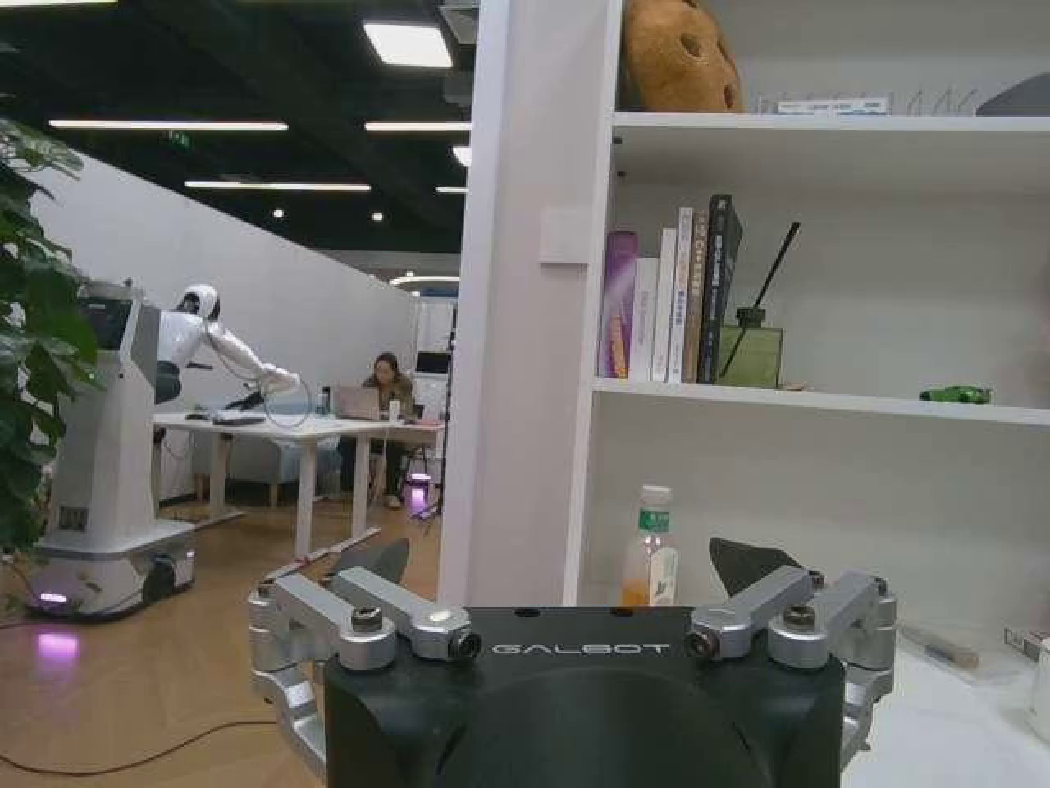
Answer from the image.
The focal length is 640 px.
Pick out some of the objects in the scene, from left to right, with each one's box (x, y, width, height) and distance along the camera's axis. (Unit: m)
- laptop: [333, 386, 48, 34], 4.610 m
- book: [599, 231, 39, 148], 0.890 m
- plastic drink bottle: [622, 484, 56, 123], 0.835 m
- brown mask: [625, 0, 118, 112], 0.817 m
- book: [628, 258, 32, 123], 0.888 m
- book: [651, 228, 27, 155], 0.876 m
- book: [668, 207, 26, 177], 0.866 m
- book: [682, 210, 27, 173], 0.870 m
- book: [699, 194, 44, 190], 0.860 m
- white desk: [842, 648, 208, 140], 0.644 m
- green toy car: [920, 386, 73, 19], 0.823 m

